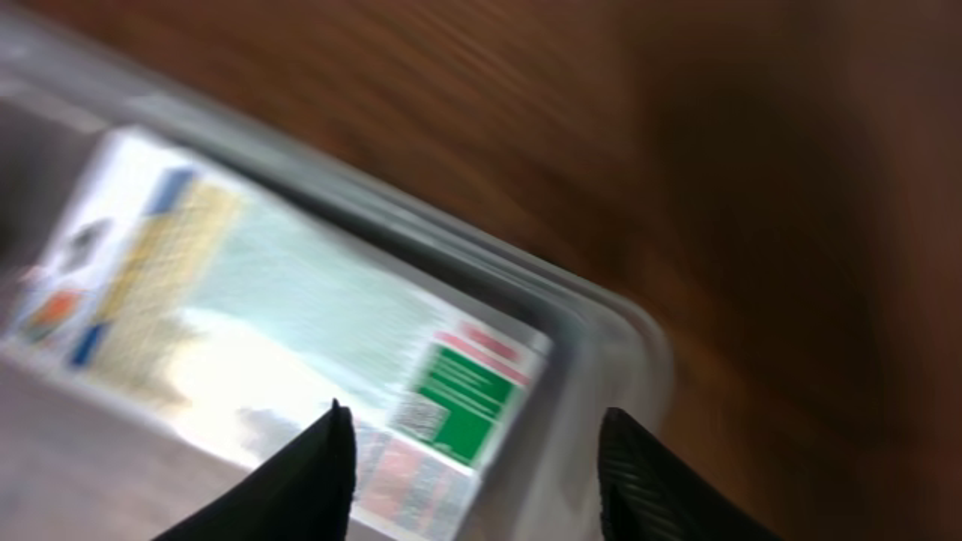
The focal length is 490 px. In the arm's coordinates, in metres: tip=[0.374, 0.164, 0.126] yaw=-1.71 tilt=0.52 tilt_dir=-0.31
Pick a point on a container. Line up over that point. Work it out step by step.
Container: pixel (609, 361)
Where the gripper would land: (450, 373)
Error right in the picture ≈ 0.078 m
Error up in the picture ≈ 0.002 m
Picture right, in the arm's axes = (cos(yaw), sin(yaw)) = (cos(-1.71), sin(-1.71)) = (-0.139, -0.990)
Picture up, in the arm's axes = (-sin(yaw), cos(yaw)) = (0.990, -0.139)
Move = error right × picture right + error up × picture up = 0.078 × (-0.139, -0.990) + 0.002 × (0.990, -0.139) = (-0.009, -0.077) m
Target = tip + move = (0.374, 0.164) + (-0.009, -0.077) = (0.365, 0.087) m
Length of the move = √((-0.009)² + (-0.077)²) = 0.078 m
Already lined up (within 0.02 m)? 0.078 ≥ 0.02, so no
